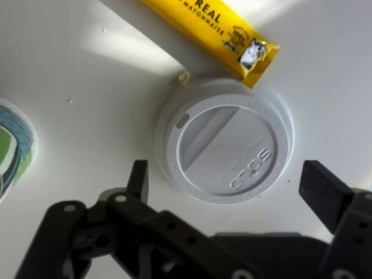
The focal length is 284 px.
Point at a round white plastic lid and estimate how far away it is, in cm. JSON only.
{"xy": [230, 147], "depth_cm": 19.2}
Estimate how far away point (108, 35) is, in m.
0.171
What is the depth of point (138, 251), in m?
0.098
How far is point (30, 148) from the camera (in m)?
0.184
